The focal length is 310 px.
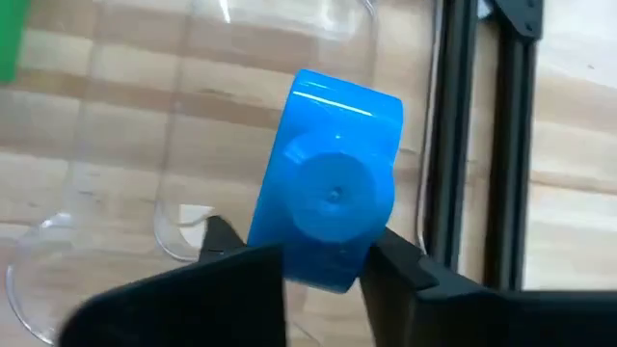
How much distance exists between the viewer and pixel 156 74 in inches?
8.98

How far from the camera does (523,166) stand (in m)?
0.249

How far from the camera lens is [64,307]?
209 millimetres

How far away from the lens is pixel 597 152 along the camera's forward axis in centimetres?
27.5

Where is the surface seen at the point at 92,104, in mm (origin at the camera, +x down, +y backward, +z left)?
(-49, -220, 158)

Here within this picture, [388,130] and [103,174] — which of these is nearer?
[388,130]

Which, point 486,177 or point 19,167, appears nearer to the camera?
point 19,167

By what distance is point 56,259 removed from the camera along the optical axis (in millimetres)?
210

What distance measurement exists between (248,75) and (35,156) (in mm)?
156

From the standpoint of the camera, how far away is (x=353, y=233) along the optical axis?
83 mm

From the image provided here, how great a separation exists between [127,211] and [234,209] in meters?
0.074

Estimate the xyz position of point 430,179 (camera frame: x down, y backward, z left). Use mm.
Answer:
(4, -252, -93)

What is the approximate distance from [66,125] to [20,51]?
59mm

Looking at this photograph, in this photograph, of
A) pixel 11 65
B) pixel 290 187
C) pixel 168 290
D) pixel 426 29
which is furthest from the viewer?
pixel 426 29

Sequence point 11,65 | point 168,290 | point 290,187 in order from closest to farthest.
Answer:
point 168,290 → point 290,187 → point 11,65

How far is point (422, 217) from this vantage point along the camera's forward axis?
0.819 ft

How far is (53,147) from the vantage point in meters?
0.215

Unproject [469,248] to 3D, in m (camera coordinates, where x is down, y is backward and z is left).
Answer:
(0.060, -0.252, -0.124)

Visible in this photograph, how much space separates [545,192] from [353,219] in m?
0.255

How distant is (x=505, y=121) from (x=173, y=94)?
262 mm

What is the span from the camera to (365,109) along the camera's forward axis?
0.296 feet

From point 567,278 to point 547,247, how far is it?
0.100 ft

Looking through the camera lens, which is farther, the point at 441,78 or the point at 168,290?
the point at 441,78
